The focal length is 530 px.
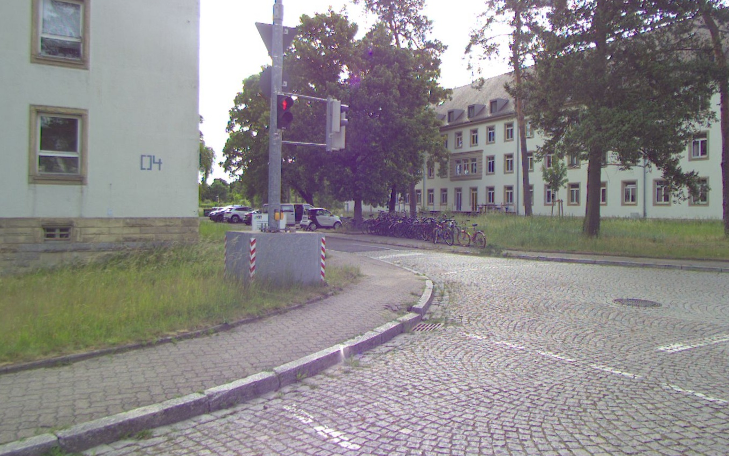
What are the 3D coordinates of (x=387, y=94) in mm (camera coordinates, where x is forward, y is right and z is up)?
(28224, 1244, 6947)

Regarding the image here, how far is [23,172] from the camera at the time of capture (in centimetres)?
1543

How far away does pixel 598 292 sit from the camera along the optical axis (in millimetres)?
9730

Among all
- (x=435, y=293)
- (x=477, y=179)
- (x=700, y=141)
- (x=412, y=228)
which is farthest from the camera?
(x=477, y=179)

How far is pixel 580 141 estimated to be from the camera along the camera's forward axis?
58.0 feet

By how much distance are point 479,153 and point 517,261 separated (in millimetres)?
51060

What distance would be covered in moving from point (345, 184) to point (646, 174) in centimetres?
2918

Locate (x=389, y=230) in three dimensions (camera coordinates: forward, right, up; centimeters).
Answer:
(2824, 134, -12)

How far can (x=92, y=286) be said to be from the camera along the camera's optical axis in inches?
284

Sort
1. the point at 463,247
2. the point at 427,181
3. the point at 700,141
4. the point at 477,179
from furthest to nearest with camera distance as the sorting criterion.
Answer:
the point at 427,181, the point at 477,179, the point at 700,141, the point at 463,247

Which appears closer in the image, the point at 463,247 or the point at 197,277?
the point at 197,277

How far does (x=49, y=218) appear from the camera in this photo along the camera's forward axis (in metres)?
15.8

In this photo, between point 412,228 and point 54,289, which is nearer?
point 54,289

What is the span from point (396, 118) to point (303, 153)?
5437 millimetres

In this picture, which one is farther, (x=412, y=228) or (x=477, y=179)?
(x=477, y=179)

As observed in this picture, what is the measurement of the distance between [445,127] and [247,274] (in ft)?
208

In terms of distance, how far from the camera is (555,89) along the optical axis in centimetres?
2026

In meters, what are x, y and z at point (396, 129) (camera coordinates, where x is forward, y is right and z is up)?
(29.25, 1.76, 5.26)

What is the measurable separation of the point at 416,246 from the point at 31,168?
1277 centimetres

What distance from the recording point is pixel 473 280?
11.6 m

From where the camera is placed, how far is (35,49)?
50.8ft

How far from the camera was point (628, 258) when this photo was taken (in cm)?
1583

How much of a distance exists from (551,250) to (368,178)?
14738 mm
